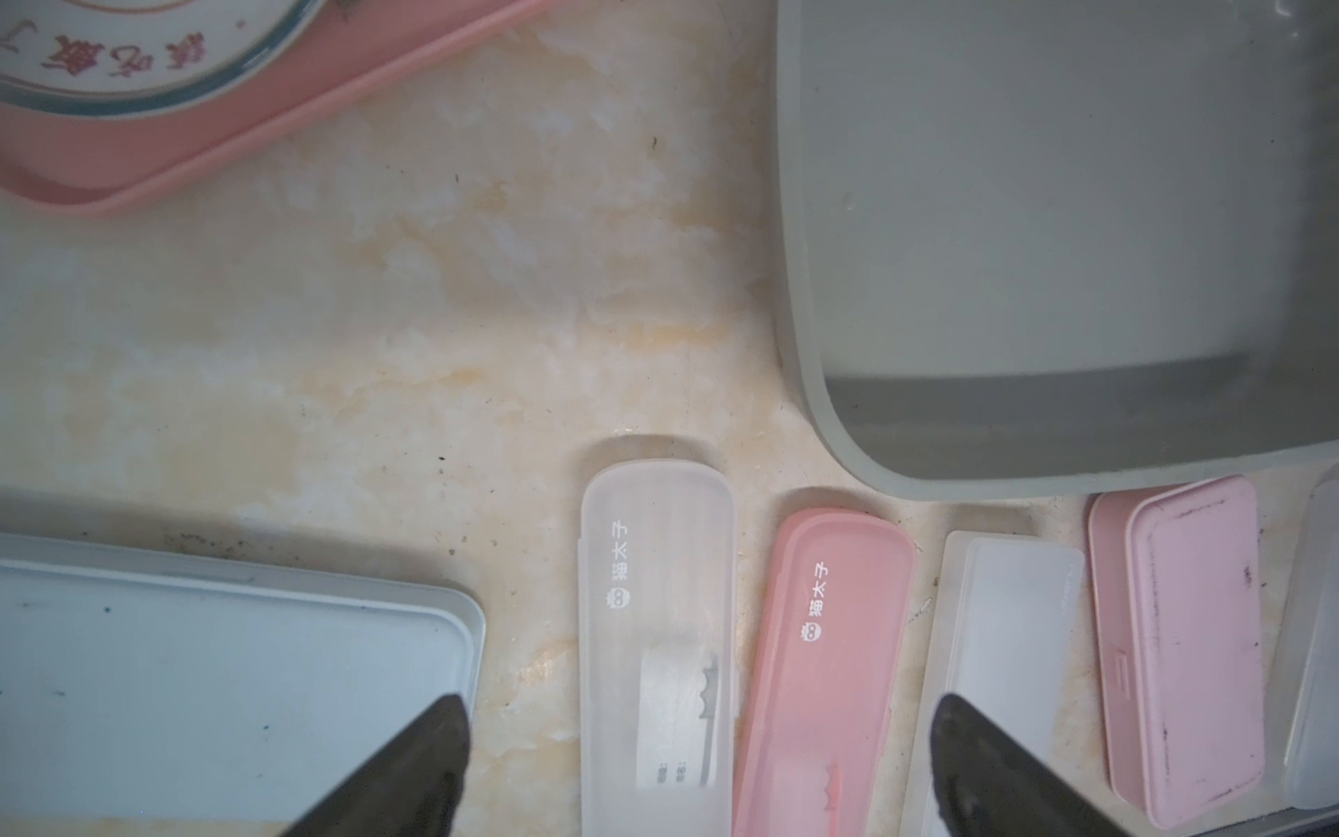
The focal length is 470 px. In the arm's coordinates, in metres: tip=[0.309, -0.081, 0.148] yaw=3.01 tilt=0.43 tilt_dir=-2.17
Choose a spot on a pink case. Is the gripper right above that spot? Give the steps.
Pink case: pixel (816, 727)
Going straight down, the gripper lands at: (627, 526)
Offset right in the image ≈ 0.100 m
Offset up in the image ≈ -0.110 m
Image right, in the arm's axes = (cos(yaw), sin(yaw)) = (cos(3.01), sin(3.01)) = (-0.991, 0.131)
Image up, in the arm's axes = (-sin(yaw), cos(yaw)) = (-0.131, -0.991)
Move = offset right × image right + offset up × image up = 0.100 × (-0.991, 0.131) + (-0.110) × (-0.131, -0.991) = (-0.085, 0.122) m
Goal = tip + move = (0.309, -0.081) + (-0.085, 0.122) = (0.224, 0.041) m
Length of the move = √((-0.085)² + 0.122²) = 0.149 m
Lined up (within 0.02 m)? 0.149 ≥ 0.02, so no
